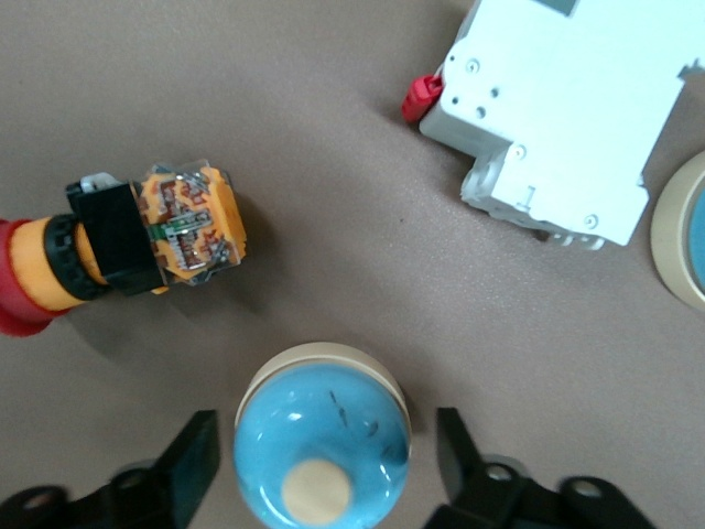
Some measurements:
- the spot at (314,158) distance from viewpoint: 5.9 in
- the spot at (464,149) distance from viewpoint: 5.6 in
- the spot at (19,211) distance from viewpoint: 5.9 in
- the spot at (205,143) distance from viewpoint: 5.9 in
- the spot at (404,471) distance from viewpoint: 5.3 in
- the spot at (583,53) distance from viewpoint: 4.5 in
